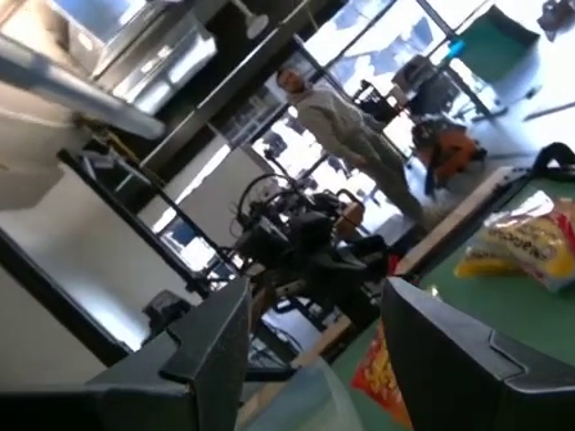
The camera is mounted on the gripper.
### Under 20 cm from my fingertips to the packet near (561, 237)? Yes or no?
No.

